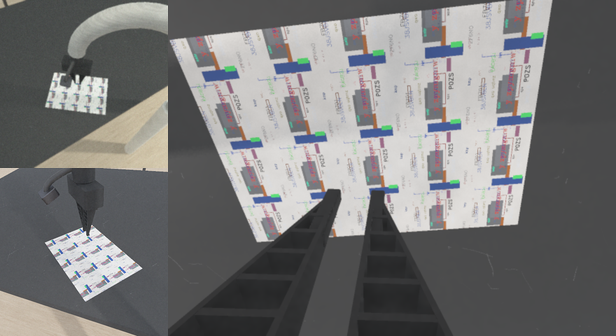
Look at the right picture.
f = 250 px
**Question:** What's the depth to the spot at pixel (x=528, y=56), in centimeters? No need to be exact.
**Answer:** roughly 20 cm

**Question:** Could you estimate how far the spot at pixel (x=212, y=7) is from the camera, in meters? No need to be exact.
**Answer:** roughly 0.19 m

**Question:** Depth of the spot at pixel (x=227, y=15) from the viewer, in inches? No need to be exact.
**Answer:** roughly 7 in

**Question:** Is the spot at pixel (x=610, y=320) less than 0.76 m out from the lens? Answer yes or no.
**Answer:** yes

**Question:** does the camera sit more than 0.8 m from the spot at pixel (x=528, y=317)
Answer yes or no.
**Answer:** no

